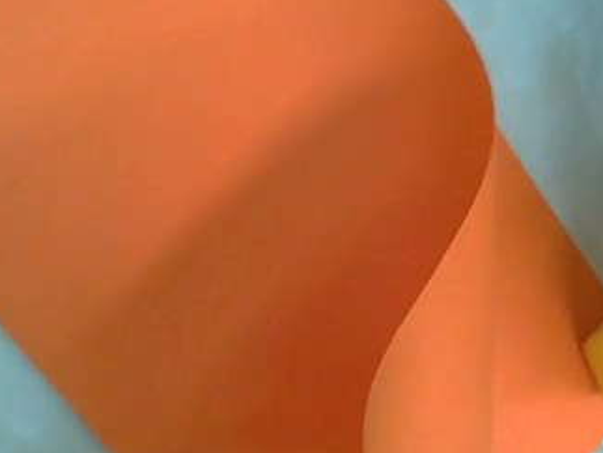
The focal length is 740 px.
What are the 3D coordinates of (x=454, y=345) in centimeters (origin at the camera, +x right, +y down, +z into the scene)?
(3.0, 2.3, 14.2)

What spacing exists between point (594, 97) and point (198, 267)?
9.4 centimetres

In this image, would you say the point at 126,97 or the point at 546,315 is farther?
the point at 546,315

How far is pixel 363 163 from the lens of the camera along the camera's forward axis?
140 mm

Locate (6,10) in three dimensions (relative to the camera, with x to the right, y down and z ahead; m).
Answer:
(-0.048, -0.035, 0.123)

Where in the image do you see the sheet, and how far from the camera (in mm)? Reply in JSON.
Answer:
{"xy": [148, 105], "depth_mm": 129}

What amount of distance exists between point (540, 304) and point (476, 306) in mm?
15

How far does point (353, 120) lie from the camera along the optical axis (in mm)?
140

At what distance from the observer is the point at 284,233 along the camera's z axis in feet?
0.441

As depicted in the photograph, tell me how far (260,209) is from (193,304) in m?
0.021

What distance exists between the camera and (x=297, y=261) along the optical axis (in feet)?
0.442

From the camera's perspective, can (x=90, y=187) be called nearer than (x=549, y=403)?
Yes

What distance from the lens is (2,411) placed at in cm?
11.8

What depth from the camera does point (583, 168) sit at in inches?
6.12

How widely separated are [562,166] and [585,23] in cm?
3.3

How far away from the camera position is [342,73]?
5.52 inches

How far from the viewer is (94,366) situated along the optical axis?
0.123m

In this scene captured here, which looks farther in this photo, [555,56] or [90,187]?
[555,56]
